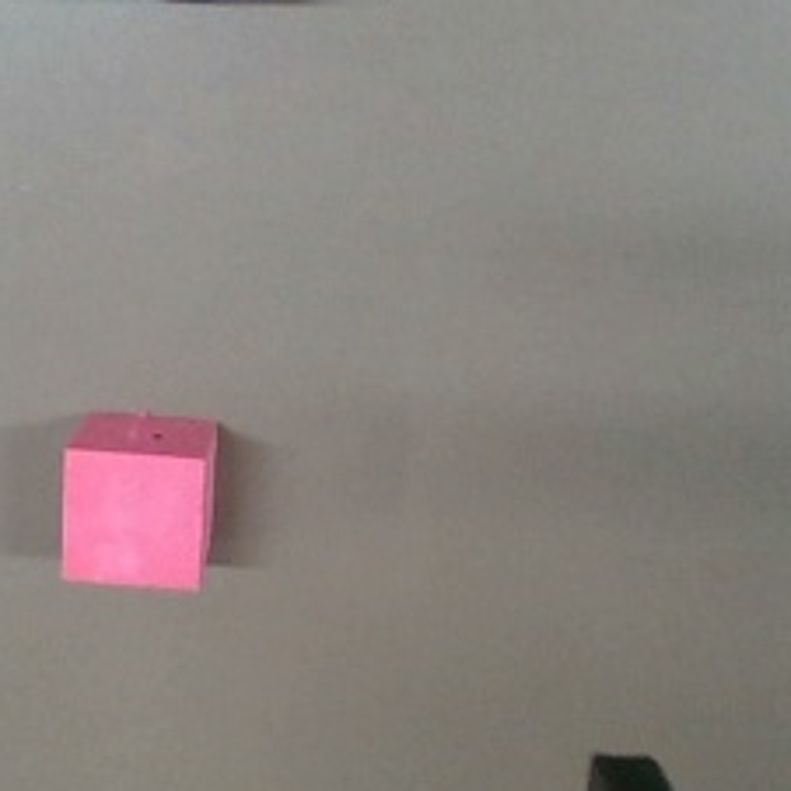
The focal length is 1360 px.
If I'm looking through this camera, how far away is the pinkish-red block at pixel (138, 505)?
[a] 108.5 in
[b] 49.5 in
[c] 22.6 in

[c]

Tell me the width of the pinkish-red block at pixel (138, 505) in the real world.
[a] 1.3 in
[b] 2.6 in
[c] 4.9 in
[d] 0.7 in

[b]

